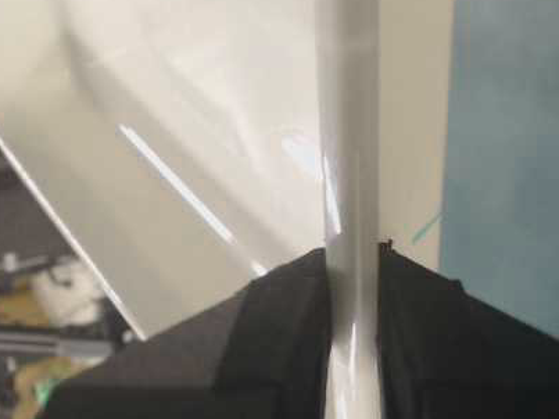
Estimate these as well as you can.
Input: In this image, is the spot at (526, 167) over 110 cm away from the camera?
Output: no
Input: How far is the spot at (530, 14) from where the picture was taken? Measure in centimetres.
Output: 48.8 cm
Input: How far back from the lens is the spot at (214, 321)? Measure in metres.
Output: 0.107 m
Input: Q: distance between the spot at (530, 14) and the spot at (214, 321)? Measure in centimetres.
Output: 42.4 cm
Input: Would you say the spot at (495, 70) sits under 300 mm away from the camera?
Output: no
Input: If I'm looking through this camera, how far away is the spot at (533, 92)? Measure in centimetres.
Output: 49.9 cm
